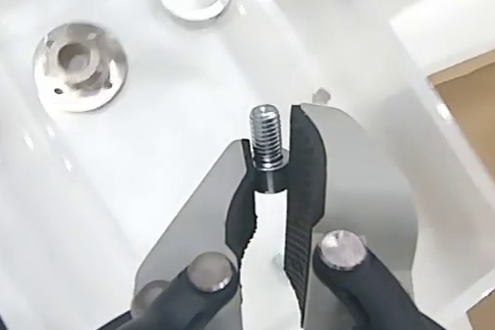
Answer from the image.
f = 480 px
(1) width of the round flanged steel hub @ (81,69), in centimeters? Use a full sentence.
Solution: From the image, the width of the round flanged steel hub @ (81,69) is estimated at 5.7 cm.
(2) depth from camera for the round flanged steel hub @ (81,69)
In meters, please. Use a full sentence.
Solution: In this image, the depth of the round flanged steel hub @ (81,69) is roughly 0.298 m.
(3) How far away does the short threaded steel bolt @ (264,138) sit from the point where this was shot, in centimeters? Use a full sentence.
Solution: The short threaded steel bolt @ (264,138) is at a depth of 11.5 cm.
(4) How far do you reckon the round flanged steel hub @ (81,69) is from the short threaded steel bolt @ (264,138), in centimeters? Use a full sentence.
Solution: In the real scene, the round flanged steel hub @ (81,69) and the short threaded steel bolt @ (264,138) are separated by 22.4 cm, point to point.
